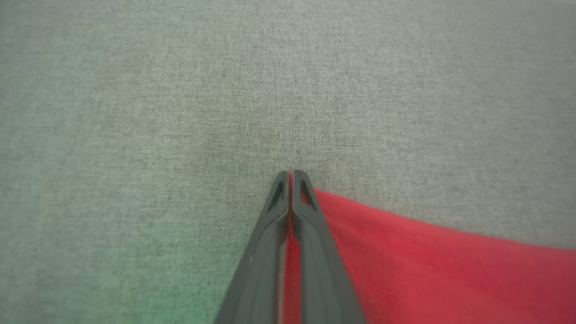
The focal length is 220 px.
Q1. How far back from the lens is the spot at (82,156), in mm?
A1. 92 millimeters.

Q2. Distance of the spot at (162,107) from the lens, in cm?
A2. 9.9 centimeters.

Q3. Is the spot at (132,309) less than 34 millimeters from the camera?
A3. No.

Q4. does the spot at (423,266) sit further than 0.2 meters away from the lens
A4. No.

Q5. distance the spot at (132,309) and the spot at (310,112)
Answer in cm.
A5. 11.0 centimeters.

